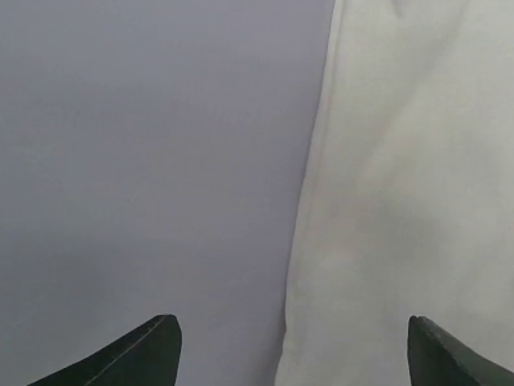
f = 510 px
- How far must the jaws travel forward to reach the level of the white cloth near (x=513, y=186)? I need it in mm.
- 65 mm
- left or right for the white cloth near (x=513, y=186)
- Right
